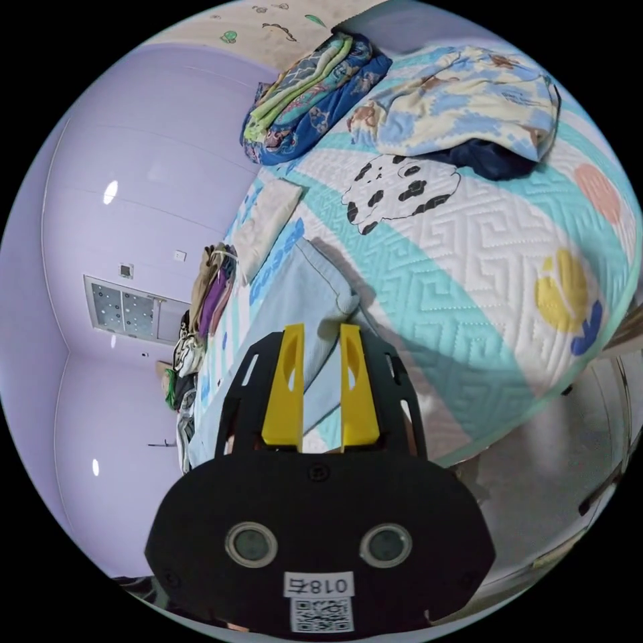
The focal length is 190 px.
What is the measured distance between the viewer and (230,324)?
0.580 m

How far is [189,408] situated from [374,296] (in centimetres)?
130.5

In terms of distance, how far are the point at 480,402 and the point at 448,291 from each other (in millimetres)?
84

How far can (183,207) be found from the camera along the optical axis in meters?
1.060

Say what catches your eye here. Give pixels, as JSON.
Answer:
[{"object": "patterned blanket", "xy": [462, 101]}]

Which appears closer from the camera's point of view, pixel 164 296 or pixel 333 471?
pixel 333 471

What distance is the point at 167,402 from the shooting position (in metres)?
2.070

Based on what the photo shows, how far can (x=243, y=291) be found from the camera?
53.7 cm

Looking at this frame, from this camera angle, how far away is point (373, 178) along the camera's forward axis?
22.5 centimetres

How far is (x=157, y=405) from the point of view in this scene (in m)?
2.051

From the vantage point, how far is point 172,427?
203.9 cm

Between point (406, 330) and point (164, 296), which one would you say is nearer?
point (406, 330)

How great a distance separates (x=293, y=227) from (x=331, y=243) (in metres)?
0.166

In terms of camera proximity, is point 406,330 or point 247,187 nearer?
point 406,330

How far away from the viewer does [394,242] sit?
0.171m

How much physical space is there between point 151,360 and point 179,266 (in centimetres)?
175.4

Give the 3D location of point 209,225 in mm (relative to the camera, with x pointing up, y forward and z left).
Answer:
(845, 1254, 909)

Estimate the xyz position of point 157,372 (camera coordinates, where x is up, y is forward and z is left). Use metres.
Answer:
(-0.678, 2.265, 2.549)
